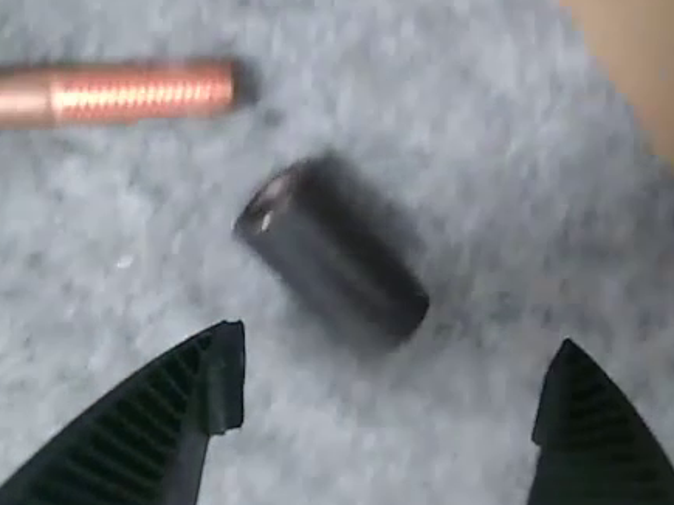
> When you look at this picture and think about how far things are from the camera, which would you say is nearer, the point at [191, 203] or the point at [44, 456]?
The point at [44, 456]
> How far off is the point at [99, 288] from whoever took this picture in centimetres?
Around 13 cm
> Calculate the distance from the point at [290, 158] to the sleeve seen at [333, 253]. (Unit: centimetres)
Around 2 cm
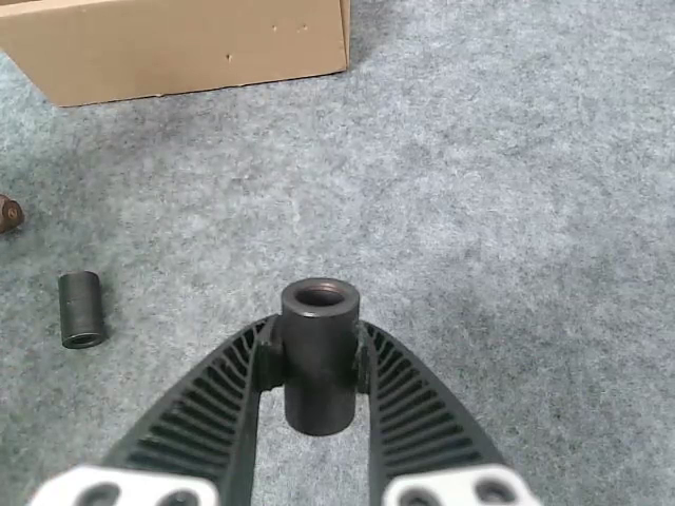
> When you look at this picture and think about how far things are from the camera, which would you say is nearer, the sleeve seen at [80, 308] or the point at [598, 461]?
The point at [598, 461]
> How far off is the box seen at [180, 47] from whoever took this picture in centimetres?
Around 26 cm
> Calculate the distance from the sleeve seen at [80, 308] to the box seen at [180, 47]. (Unit: centimetres)
Around 15 cm
